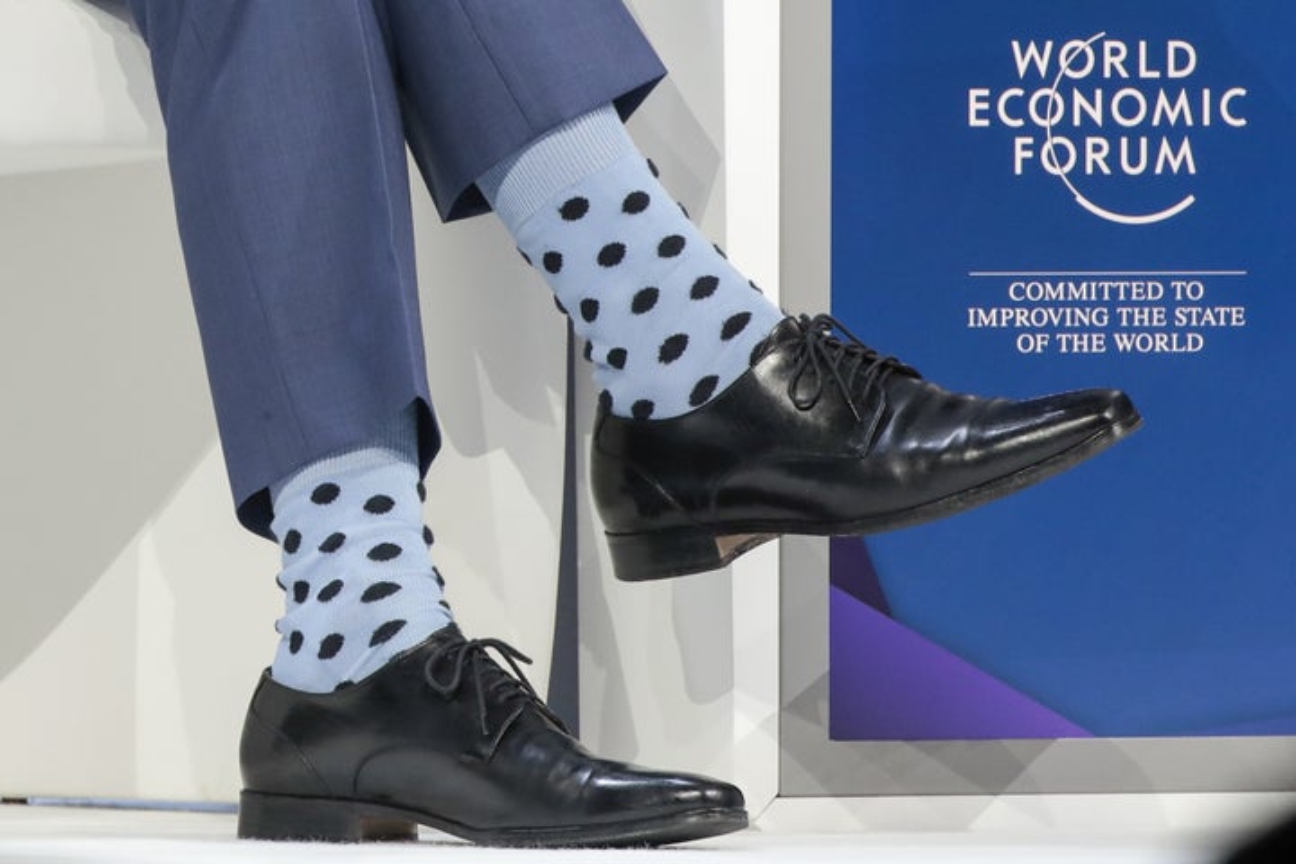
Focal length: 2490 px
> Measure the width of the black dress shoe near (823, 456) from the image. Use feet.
0.4 feet
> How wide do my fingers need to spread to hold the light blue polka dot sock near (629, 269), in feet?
0.3 feet
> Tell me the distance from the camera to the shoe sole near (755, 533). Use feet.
4.5 feet
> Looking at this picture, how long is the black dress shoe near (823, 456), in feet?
1.0 feet
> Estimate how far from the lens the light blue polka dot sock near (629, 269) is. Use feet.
4.4 feet
